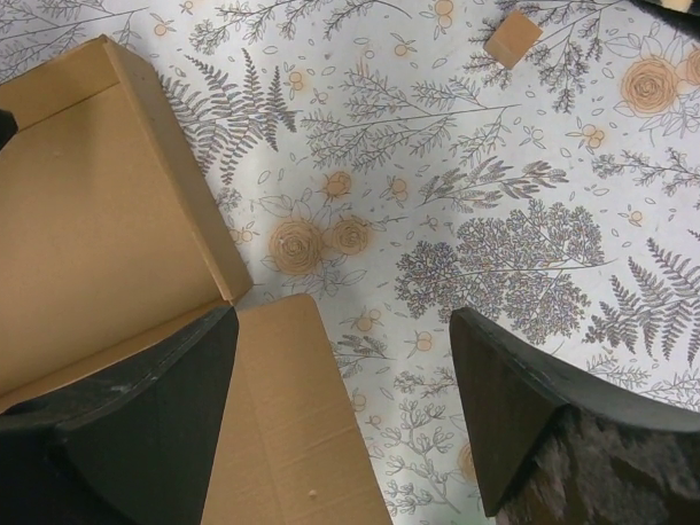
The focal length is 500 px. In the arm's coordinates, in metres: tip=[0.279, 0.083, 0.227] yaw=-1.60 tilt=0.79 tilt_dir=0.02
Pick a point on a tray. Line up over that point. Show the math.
Tray: pixel (72, 239)
Where the gripper would land: (362, 255)
Error right in the picture ≈ -0.223 m
Error up in the picture ≈ 0.012 m
Picture right, in the arm's axes = (cos(yaw), sin(yaw)) = (cos(-1.60), sin(-1.60)) = (-0.029, -1.000)
Picture up, in the arm's axes = (-sin(yaw), cos(yaw)) = (1.000, -0.029)
Move = error right × picture right + error up × picture up = -0.223 × (-0.029, -1.000) + 0.012 × (1.000, -0.029) = (0.018, 0.223) m
Goal = tip + move = (0.279, 0.083) + (0.018, 0.223) = (0.297, 0.306) m
Length of the move = √(0.018² + 0.223²) = 0.224 m
Already lined up (within 0.02 m)? 0.224 ≥ 0.02, so no
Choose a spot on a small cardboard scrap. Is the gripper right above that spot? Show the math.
Small cardboard scrap: pixel (512, 38)
Where the gripper would land: (362, 255)
Error right in the picture ≈ 0.101 m
Error up in the picture ≈ 0.147 m
Picture right, in the arm's axes = (cos(yaw), sin(yaw)) = (cos(-1.60), sin(-1.60)) = (-0.029, -1.000)
Picture up, in the arm's axes = (-sin(yaw), cos(yaw)) = (1.000, -0.029)
Move = error right × picture right + error up × picture up = 0.101 × (-0.029, -1.000) + 0.147 × (1.000, -0.029) = (0.144, -0.105) m
Goal = tip + move = (0.279, 0.083) + (0.144, -0.105) = (0.423, -0.022) m
Length of the move = √(0.144² + (-0.105)²) = 0.178 m
Lined up (within 0.02 m)? 0.178 ≥ 0.02, so no
